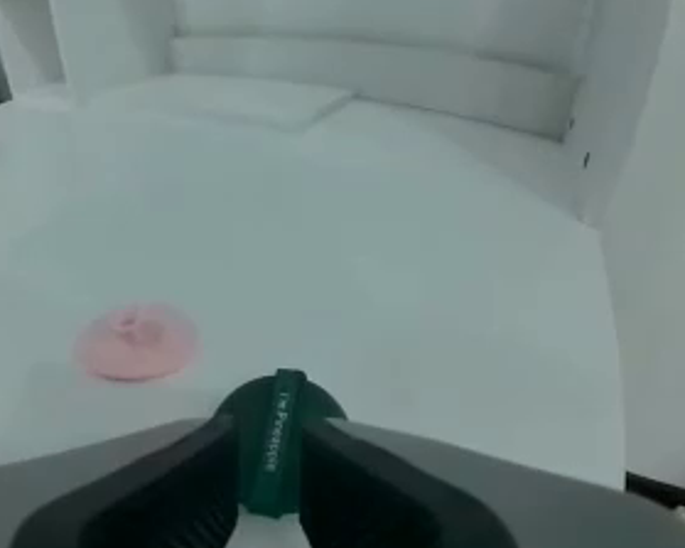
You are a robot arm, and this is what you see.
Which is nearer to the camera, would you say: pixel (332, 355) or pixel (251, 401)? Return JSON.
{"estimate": "pixel (251, 401)"}

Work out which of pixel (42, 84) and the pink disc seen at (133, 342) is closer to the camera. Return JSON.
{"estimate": "pink disc seen at (133, 342)"}

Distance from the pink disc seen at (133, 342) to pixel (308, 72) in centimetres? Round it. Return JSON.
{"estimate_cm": 51}

